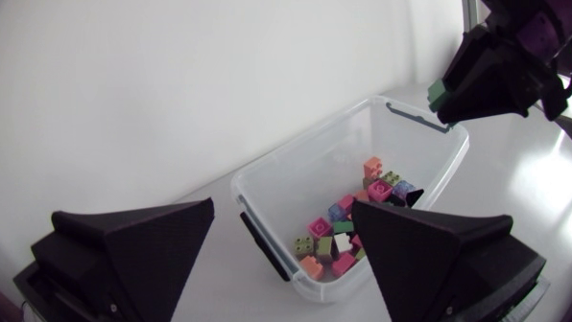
Relative to the spot at (154, 230), the spot at (440, 114) is further back by three inches.
The spot at (310, 208) lies at roughly fourteen inches from the camera.
The z-distance from the camera to the spot at (385, 236) is three inches.
In this image, the depth of the spot at (177, 164) is roughly twenty inches.
From the camera's viewpoint, the farther of the spot at (287, 294) and the spot at (366, 62) is the spot at (366, 62).
